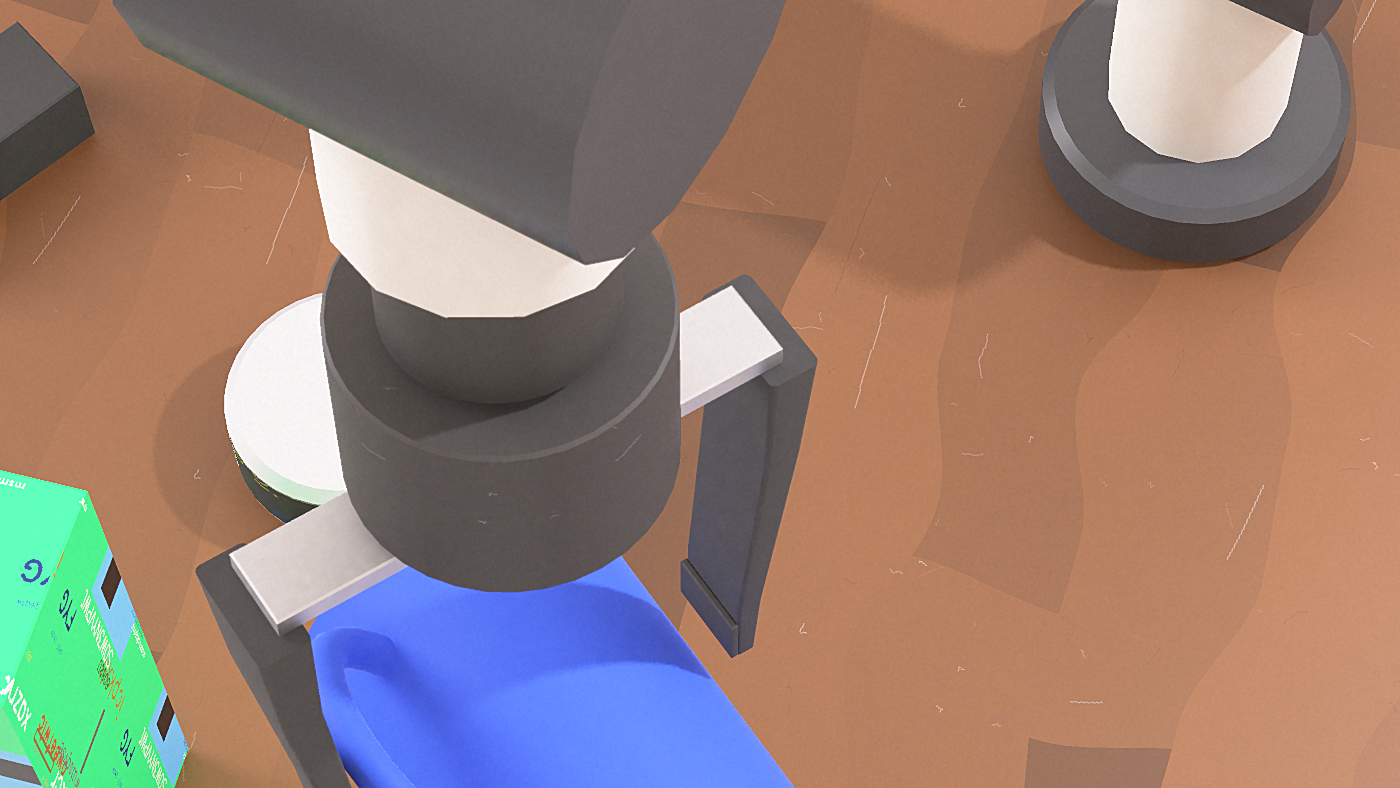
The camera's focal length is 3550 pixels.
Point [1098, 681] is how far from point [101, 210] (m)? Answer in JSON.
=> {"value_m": 0.40}
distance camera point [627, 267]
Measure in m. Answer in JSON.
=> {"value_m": 0.71}
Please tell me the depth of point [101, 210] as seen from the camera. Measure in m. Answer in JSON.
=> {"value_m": 1.30}
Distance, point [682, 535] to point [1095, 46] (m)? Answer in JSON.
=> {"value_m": 0.23}
